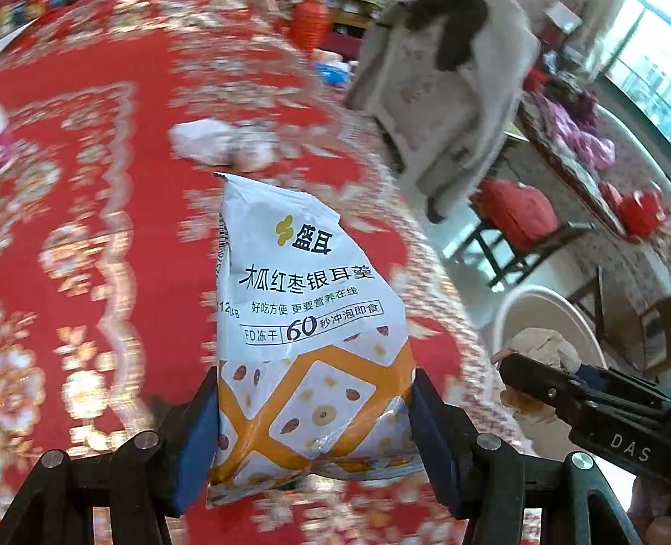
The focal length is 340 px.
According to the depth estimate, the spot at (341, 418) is 98mm from the camera.
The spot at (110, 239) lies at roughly 218mm from the camera.
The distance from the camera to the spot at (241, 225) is 106mm.
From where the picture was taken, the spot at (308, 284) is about 112mm away.
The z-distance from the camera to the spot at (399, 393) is 104mm.
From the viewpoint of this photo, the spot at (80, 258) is 202mm away.
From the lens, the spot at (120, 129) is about 287mm away.
